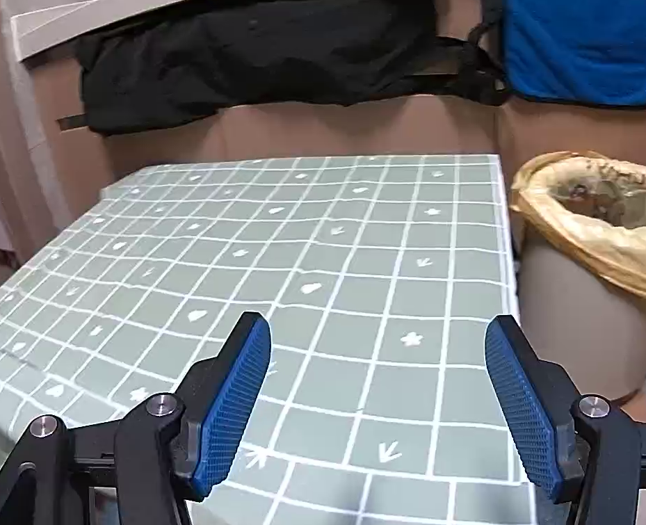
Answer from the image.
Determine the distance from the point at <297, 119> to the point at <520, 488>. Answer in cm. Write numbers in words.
fifty-eight centimetres
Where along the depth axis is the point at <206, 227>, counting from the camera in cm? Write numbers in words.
fifty-one centimetres
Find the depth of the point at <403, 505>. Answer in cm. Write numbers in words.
twenty-one centimetres
